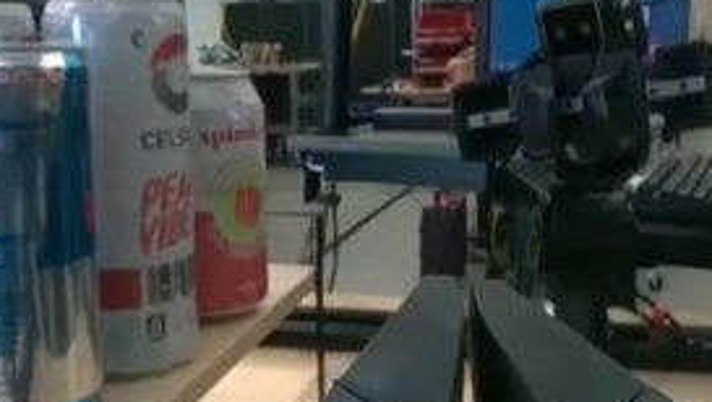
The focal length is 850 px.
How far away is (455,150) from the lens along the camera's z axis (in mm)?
1182

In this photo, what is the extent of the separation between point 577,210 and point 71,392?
1.722 feet

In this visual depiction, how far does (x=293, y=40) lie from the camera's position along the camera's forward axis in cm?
536.8

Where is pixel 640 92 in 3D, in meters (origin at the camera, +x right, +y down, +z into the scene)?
(0.196, -0.075, 0.570)

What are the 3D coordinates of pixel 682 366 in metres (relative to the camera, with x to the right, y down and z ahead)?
(0.286, 0.145, 0.733)

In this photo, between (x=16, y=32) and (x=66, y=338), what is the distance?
142 mm

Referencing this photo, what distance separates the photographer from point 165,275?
350 mm

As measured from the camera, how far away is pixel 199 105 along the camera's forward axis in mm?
401

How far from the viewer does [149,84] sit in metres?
0.34

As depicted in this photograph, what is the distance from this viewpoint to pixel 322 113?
1.34 m

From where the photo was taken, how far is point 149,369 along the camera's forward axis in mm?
354

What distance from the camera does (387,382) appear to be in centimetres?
7.6

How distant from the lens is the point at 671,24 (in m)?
1.46

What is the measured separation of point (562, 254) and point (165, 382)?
1.512 feet

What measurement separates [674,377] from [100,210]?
1.811ft

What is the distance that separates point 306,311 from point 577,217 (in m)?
0.30

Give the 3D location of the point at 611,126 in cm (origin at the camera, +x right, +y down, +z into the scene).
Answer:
(17.2, -5.0, 56.1)
